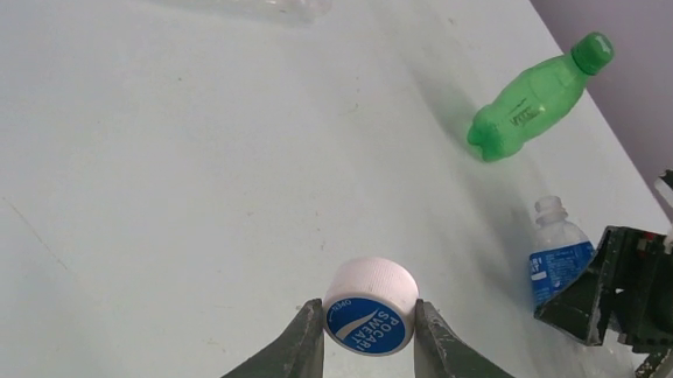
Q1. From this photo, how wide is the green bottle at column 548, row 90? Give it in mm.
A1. 56 millimetres

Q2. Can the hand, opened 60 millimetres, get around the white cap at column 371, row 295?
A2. yes

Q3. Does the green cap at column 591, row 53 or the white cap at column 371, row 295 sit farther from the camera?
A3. the green cap

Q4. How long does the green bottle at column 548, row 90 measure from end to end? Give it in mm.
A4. 151 millimetres

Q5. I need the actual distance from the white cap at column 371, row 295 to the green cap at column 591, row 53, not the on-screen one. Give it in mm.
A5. 356 millimetres

